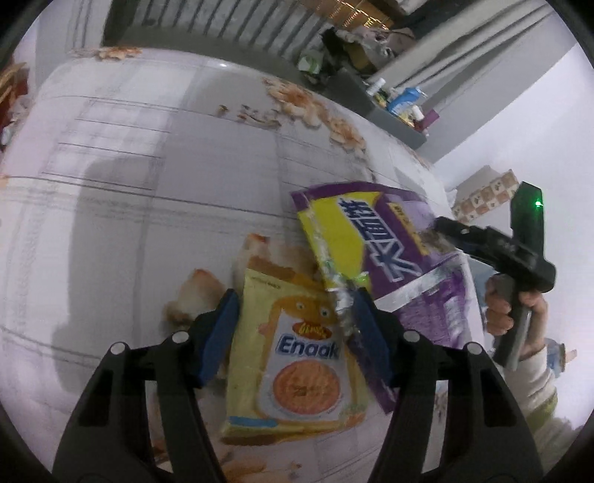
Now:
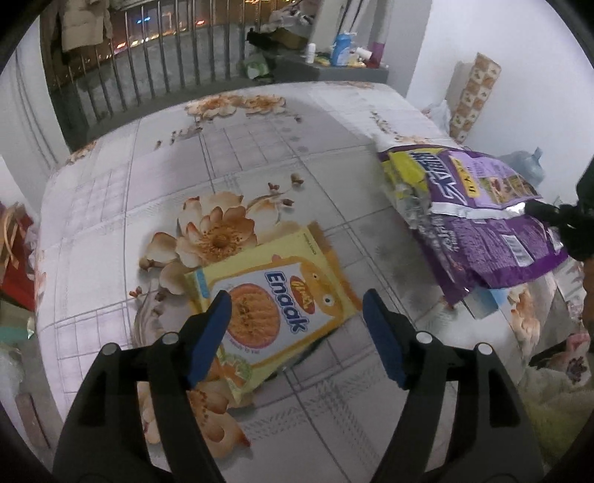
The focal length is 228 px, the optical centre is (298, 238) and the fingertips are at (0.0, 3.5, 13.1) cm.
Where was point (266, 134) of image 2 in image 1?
[345, 181]
